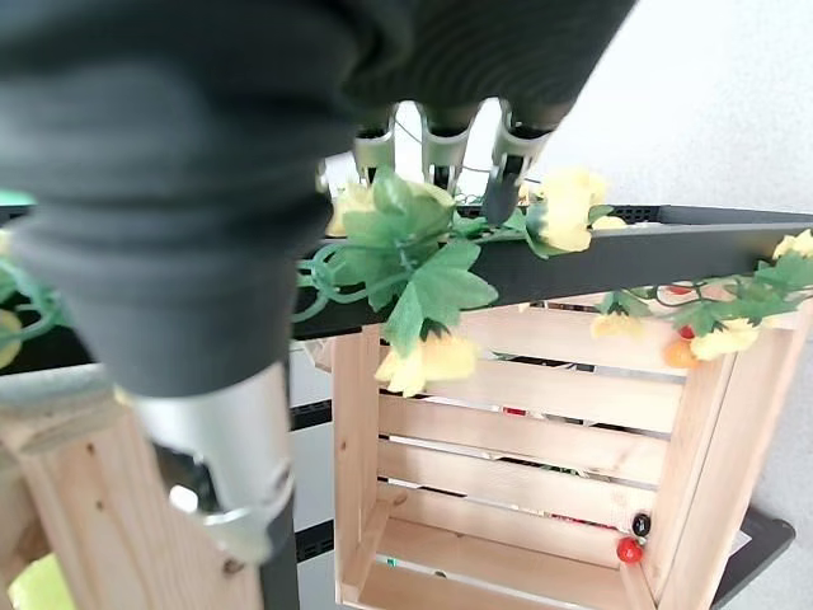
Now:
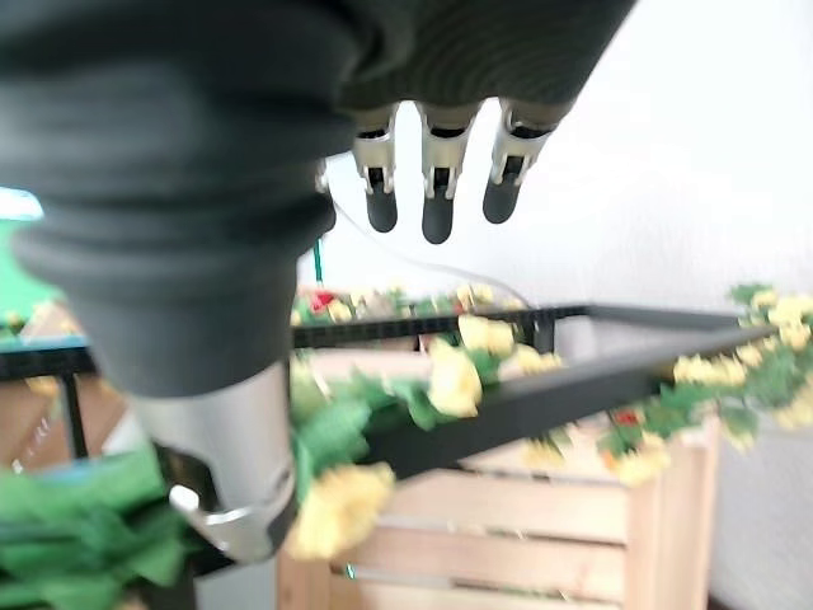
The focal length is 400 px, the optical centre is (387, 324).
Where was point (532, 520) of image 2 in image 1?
[577, 405]
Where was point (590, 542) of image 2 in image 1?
[633, 429]
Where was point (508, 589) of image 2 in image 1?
[544, 464]
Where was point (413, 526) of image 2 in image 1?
[456, 402]
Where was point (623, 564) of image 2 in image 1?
[665, 453]
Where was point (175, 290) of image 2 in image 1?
on the gripper
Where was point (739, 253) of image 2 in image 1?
out of view
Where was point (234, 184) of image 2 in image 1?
on the gripper
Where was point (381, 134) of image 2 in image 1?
on the gripper
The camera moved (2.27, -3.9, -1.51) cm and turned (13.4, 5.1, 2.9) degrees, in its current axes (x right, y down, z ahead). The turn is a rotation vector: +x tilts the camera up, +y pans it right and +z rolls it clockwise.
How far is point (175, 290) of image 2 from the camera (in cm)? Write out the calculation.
Match in image 1: it moves with the camera, so can't triangulate
Depth: about 5.3 cm
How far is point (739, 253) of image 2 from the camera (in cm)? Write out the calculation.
Match in image 1: out of view, so can't triangulate
Depth: about 77.0 cm
